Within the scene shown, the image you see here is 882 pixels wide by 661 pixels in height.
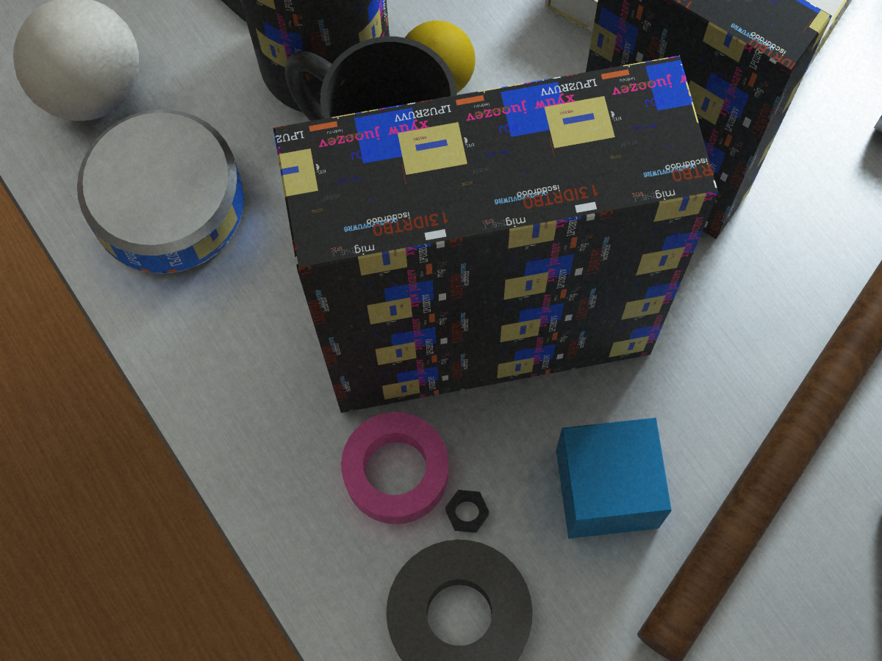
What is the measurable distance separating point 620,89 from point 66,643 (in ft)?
3.567

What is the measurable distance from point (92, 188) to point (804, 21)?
37.2 cm

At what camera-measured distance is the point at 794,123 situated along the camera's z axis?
30.70 inches

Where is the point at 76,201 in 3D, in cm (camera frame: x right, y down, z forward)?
(-20.2, -7.1, 77.0)

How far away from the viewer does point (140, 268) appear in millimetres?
747

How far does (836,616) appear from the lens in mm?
691

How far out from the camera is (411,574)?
68.2 centimetres

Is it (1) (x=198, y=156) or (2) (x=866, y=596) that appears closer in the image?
(2) (x=866, y=596)

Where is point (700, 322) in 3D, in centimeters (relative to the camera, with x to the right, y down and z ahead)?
(13.9, -0.4, 74.2)

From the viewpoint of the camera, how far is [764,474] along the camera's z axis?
0.690 metres

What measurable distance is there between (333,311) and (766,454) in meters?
0.246

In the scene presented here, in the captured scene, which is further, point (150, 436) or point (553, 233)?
point (150, 436)

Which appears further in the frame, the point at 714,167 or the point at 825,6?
the point at 825,6

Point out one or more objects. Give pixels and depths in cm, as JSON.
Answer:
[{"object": "can", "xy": [161, 191], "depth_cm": 73.3}]

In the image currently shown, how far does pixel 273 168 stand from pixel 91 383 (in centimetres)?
82.9

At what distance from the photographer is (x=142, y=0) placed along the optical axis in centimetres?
81.1

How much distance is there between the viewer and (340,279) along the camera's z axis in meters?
0.551

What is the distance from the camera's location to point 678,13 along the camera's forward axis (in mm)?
600
